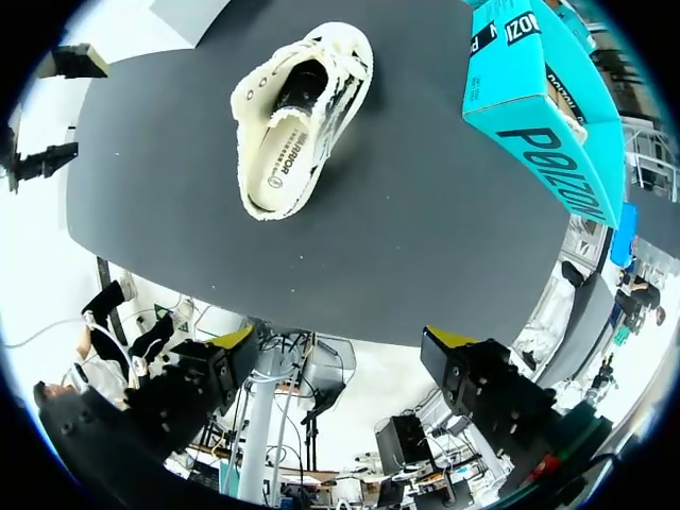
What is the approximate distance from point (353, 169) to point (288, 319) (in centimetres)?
23.2

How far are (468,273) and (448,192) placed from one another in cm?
14.0

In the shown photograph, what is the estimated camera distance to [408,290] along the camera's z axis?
32.6 centimetres

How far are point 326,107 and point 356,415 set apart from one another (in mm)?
2167

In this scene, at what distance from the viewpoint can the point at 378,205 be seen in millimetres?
280

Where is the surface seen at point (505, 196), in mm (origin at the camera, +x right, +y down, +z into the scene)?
(269, -95, 290)

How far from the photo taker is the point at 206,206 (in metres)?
0.257

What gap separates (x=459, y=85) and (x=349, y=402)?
1960 mm

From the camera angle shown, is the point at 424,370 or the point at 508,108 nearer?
the point at 508,108

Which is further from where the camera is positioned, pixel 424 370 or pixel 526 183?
pixel 424 370

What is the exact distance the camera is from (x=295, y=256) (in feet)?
0.957

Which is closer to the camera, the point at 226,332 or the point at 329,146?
the point at 329,146

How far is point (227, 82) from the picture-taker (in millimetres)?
203

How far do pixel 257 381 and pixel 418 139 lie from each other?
112.3 centimetres

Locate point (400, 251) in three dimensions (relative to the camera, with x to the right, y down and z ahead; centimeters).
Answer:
(8.0, -0.3, 30.3)

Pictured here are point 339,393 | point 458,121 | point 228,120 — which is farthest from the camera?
point 339,393

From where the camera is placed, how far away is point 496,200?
0.954 ft

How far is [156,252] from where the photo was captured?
0.267 metres

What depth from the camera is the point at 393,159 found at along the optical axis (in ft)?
0.858

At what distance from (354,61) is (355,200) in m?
0.167

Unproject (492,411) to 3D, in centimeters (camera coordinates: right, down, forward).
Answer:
(4.6, 4.9, 4.4)

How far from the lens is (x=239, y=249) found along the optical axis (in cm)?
28.1

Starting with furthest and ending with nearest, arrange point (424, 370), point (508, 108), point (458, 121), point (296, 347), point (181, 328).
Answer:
point (424, 370)
point (181, 328)
point (296, 347)
point (458, 121)
point (508, 108)
